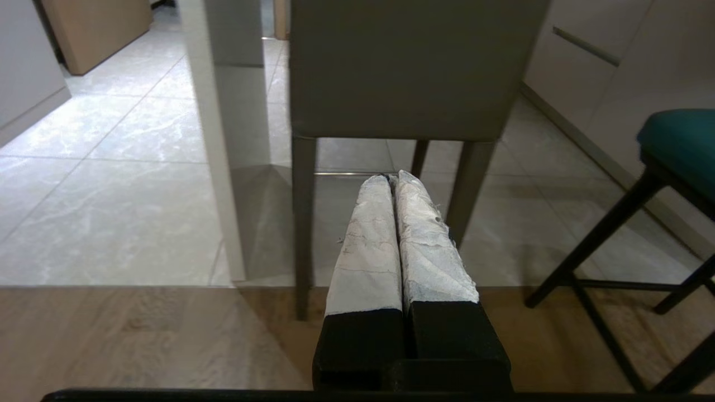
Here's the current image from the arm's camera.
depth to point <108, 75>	2.02 m
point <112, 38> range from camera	2.23 m
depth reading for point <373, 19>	0.50 m
